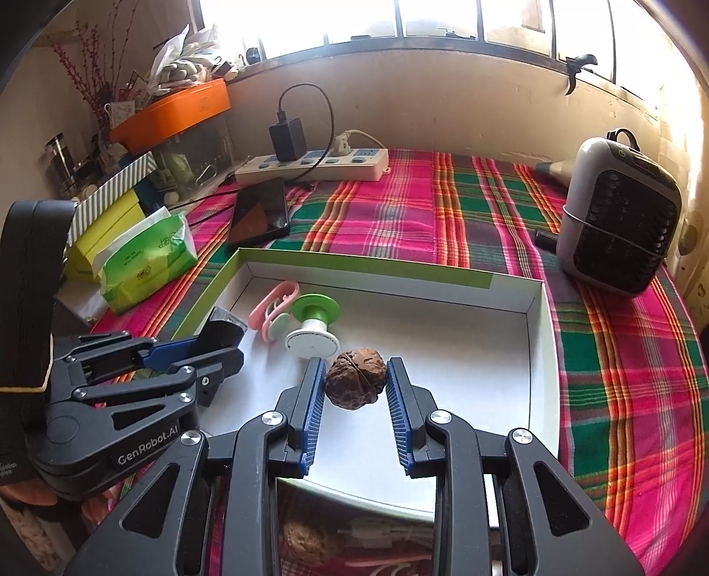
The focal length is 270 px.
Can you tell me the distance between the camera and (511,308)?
0.175 m

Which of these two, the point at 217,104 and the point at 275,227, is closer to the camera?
the point at 275,227

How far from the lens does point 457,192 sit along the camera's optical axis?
12.33 inches

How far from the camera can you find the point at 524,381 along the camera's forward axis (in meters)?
0.144

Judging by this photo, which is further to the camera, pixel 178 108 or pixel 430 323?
pixel 178 108

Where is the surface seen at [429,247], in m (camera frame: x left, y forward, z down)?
(-0.070, 0.242, -0.046)

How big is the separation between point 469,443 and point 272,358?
0.489 feet

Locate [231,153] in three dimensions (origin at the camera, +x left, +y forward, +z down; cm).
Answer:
(27.4, 51.0, -32.4)

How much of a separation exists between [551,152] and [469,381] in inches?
18.86

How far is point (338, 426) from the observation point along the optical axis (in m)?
0.147

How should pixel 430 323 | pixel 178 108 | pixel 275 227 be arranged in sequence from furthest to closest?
1. pixel 178 108
2. pixel 275 227
3. pixel 430 323

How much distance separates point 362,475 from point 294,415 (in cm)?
7.8

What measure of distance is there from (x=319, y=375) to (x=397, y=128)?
1.584ft

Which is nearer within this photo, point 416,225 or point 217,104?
point 416,225

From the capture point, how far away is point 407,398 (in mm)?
89

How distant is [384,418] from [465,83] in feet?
1.644

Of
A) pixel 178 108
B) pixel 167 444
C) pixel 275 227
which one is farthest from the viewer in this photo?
pixel 178 108

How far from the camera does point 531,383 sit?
5.50 inches

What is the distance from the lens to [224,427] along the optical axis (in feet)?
0.496

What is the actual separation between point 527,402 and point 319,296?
0.150 meters

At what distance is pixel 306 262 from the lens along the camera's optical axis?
209 millimetres

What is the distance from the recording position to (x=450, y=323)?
0.598ft

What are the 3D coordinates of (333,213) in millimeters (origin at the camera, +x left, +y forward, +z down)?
(22, 301, -96)
